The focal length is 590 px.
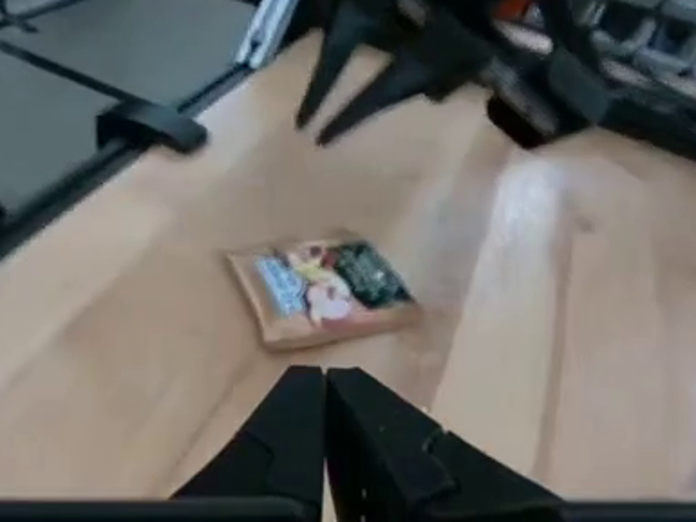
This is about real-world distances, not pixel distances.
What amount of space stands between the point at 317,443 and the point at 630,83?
0.502m

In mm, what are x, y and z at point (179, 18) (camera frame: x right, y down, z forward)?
(-747, -1073, 2570)

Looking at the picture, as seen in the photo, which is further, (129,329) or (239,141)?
(239,141)

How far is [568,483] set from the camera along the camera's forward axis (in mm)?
224

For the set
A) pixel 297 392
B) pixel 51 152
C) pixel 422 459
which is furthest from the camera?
pixel 51 152

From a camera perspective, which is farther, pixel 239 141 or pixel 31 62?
pixel 31 62

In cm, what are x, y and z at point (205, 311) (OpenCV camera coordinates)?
(-5.9, 2.1, 23.8)

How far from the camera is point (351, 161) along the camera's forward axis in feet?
1.166

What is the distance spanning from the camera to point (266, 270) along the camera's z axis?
263 millimetres

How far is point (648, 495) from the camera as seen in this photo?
230 mm

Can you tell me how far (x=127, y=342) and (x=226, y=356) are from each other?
0.038 meters

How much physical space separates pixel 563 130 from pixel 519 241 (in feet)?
0.252

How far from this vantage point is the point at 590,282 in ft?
1.058

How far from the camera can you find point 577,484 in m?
0.224

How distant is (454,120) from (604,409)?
0.237 m

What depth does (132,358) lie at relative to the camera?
21.1cm

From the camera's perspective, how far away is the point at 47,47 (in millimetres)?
2106

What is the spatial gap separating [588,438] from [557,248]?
0.405ft

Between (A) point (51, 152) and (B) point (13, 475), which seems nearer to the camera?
(B) point (13, 475)

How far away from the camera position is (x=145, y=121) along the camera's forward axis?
1.049 ft

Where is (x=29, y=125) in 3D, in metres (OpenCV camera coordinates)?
(-0.977, -0.420, 1.712)

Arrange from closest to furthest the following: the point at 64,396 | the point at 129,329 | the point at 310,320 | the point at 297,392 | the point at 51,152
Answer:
the point at 297,392
the point at 64,396
the point at 129,329
the point at 310,320
the point at 51,152

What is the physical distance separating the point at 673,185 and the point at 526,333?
221 mm
